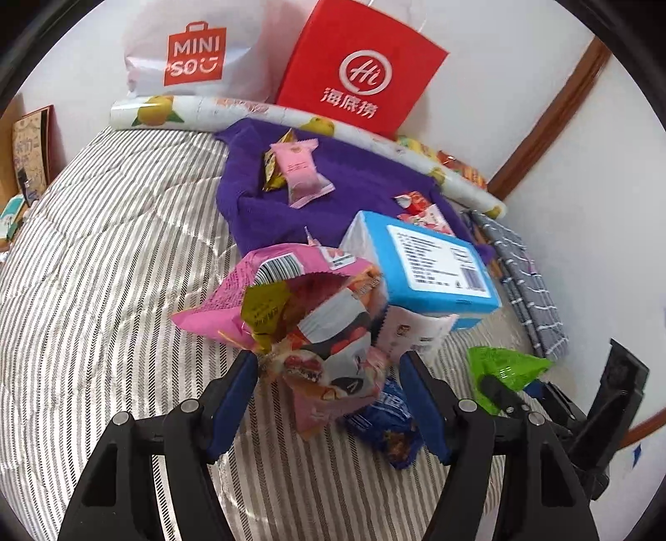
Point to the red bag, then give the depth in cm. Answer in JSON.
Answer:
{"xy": [358, 71], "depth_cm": 29.3}

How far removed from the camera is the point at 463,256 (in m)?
0.231

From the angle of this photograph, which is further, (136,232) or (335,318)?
(136,232)

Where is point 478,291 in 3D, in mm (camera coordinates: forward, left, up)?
(209, -140, -3)

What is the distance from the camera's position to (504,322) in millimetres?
318

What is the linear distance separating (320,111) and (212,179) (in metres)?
0.238

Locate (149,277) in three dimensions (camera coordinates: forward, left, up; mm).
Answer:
(158, 134, 8)

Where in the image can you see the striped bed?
(104, 266)

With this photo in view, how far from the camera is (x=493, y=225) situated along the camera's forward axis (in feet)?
1.438

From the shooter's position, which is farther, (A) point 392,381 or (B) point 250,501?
(A) point 392,381

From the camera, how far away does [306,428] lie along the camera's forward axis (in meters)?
0.144

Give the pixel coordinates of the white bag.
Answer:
(192, 50)

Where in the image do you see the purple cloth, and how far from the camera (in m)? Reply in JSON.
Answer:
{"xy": [346, 192], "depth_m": 0.319}

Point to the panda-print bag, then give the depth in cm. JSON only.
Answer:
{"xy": [333, 354], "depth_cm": 10.8}

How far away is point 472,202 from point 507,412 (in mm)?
500

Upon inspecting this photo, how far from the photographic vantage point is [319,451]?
0.460ft

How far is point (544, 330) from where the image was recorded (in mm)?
311

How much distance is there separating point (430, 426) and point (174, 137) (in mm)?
410

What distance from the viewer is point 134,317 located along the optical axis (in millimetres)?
138

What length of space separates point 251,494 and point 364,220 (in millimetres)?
210

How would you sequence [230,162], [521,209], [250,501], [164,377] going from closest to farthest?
[250,501]
[164,377]
[230,162]
[521,209]

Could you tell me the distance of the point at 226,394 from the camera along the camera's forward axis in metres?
0.081
